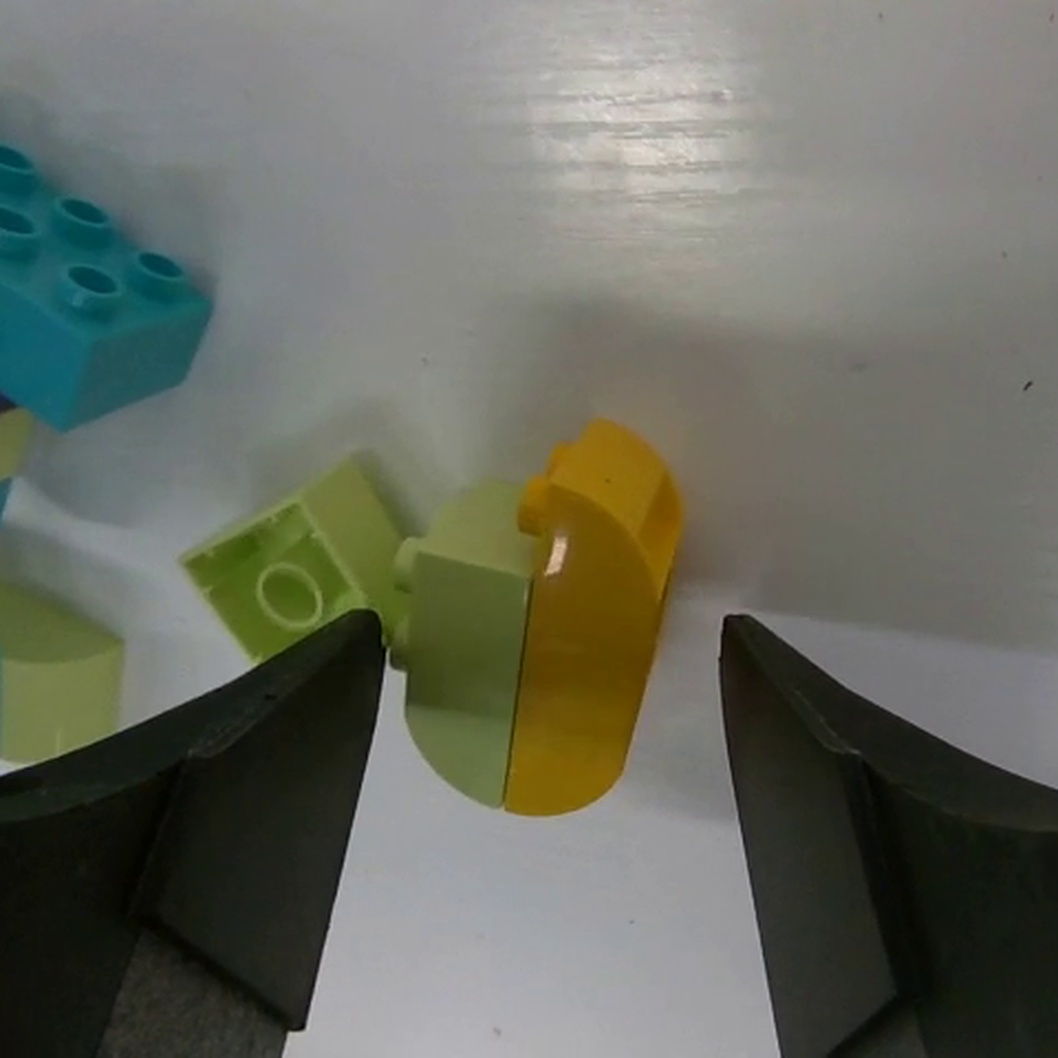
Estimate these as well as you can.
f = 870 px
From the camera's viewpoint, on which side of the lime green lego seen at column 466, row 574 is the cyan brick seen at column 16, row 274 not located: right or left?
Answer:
Right
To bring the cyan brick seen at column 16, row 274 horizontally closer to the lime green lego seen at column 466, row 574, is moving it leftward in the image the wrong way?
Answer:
Yes
